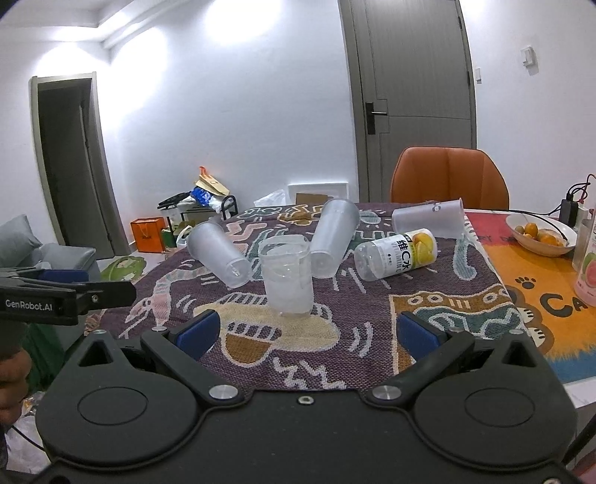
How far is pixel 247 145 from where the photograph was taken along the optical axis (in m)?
2.038

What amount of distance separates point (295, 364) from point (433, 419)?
10.78 inches

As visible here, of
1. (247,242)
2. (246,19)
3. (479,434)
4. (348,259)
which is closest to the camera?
(479,434)

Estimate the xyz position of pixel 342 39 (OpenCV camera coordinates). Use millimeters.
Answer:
(255, -1439, 1545)

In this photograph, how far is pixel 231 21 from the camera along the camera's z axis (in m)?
1.609

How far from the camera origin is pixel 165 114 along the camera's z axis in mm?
2057

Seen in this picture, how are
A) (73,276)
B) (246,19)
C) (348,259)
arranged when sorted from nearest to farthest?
(73,276) → (348,259) → (246,19)

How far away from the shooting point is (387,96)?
5.453ft

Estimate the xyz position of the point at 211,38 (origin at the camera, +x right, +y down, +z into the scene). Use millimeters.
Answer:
(-765, -1675, 1694)

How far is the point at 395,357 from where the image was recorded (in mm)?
284

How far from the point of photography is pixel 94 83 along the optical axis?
1815 millimetres

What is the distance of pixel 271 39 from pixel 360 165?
3.887ft

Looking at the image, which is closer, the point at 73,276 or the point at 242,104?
the point at 73,276

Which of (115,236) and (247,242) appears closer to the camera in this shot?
(247,242)

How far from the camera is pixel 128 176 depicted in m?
2.427

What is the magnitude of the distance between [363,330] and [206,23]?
8.189 feet

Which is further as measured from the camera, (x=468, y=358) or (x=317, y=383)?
(x=317, y=383)

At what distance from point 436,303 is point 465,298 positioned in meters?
0.055

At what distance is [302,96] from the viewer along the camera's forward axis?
179.5 centimetres

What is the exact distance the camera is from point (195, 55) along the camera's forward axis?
1780 millimetres

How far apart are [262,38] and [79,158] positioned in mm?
2221

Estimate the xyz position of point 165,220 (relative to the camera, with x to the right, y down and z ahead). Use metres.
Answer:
(-1.362, -0.235, 2.455)

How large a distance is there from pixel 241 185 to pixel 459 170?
5.547ft
